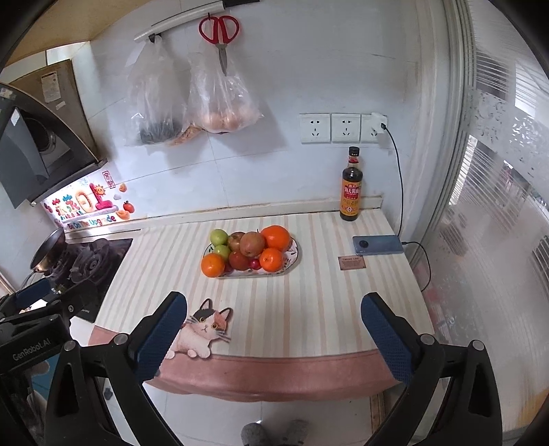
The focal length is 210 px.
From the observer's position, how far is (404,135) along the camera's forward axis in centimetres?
50.6

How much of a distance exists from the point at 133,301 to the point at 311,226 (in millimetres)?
617

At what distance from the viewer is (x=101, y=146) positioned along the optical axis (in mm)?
524

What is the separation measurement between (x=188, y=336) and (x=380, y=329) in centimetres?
48.7

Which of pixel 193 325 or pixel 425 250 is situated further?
pixel 425 250

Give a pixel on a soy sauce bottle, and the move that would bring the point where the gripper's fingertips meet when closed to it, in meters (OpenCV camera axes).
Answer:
(351,187), offset (0.229, -0.172, 0.453)

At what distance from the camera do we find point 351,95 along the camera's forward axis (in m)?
0.45

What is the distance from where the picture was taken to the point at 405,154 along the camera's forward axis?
1.724 ft

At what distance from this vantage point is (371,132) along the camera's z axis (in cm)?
51.7

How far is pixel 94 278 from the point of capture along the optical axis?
1.906 feet

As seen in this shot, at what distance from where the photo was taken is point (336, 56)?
37.7 centimetres

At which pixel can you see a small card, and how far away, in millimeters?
[350,263], 550 millimeters

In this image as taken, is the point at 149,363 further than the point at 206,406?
No

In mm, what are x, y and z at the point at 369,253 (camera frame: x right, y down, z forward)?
(274, 58, 557)

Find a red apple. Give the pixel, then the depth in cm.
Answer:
[239,260], 54.0 cm

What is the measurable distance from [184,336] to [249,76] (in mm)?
668

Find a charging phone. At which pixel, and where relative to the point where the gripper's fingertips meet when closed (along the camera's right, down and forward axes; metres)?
(377, 244), offset (0.308, -0.003, 0.445)

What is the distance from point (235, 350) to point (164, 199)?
57.6 centimetres

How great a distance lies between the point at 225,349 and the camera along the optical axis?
417 mm

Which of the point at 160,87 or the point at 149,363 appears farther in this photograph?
the point at 160,87

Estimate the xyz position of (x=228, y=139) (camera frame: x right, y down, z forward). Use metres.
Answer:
(-0.128, -0.270, 0.558)

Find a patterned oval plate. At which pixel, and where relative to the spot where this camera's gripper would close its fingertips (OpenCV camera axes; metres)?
(295, 256), offset (0.060, 0.024, 0.433)
